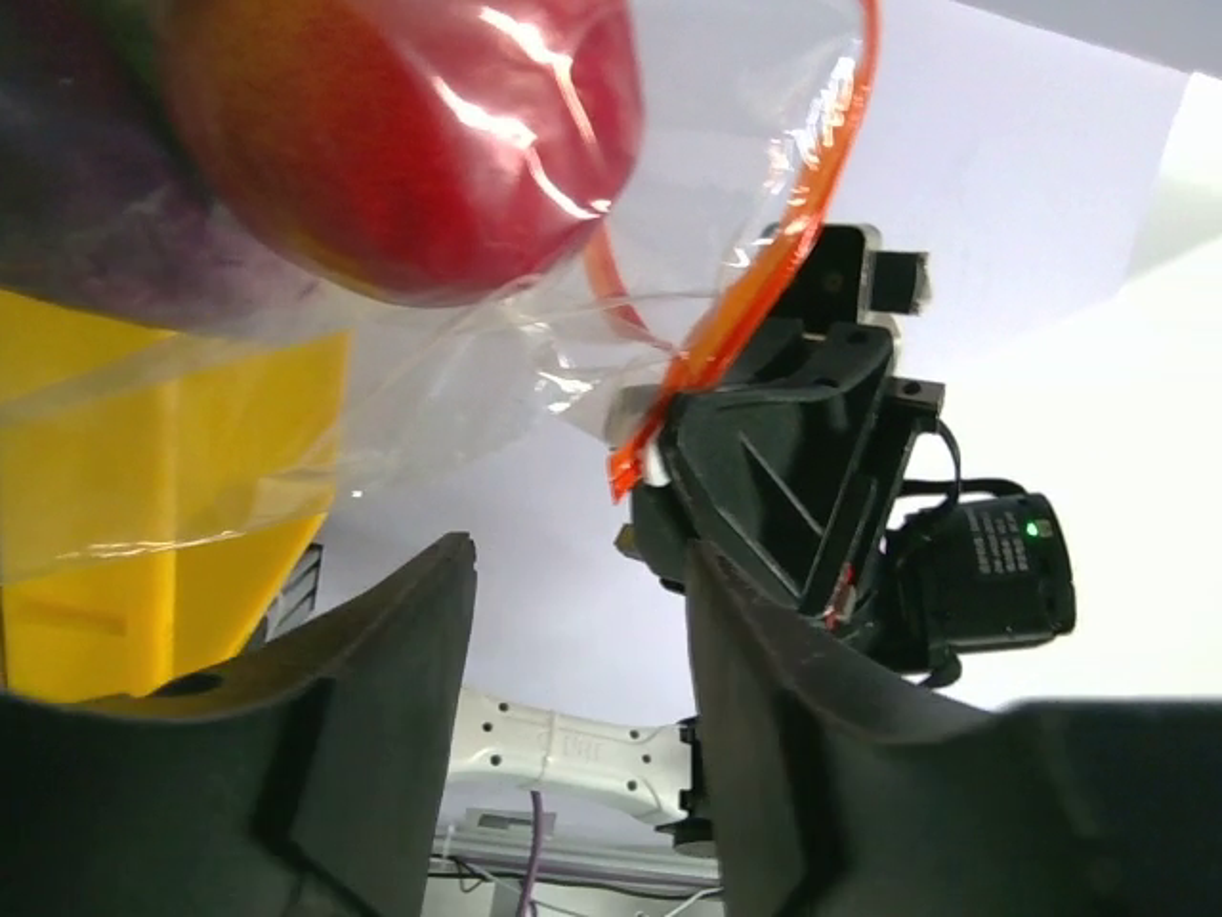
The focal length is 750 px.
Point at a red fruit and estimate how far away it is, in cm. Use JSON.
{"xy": [422, 134], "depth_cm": 9.4}
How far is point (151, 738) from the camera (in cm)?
4.5
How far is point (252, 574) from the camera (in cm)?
40.2
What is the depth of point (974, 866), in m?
0.039
